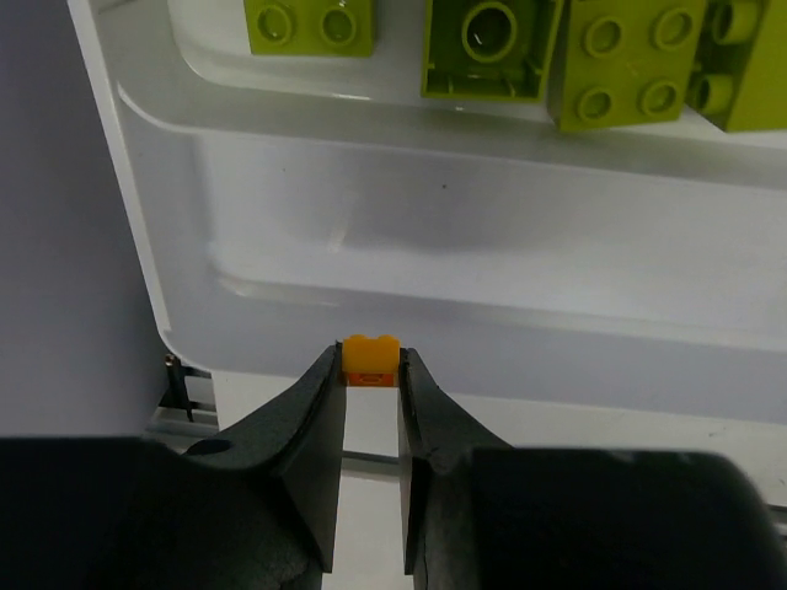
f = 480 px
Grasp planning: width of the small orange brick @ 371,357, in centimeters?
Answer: 1.5 cm
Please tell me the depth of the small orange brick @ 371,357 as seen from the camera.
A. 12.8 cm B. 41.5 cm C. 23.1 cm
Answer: A
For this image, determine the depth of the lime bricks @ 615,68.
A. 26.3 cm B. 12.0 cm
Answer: B
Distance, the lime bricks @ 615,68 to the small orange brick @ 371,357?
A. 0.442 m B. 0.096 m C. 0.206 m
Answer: B
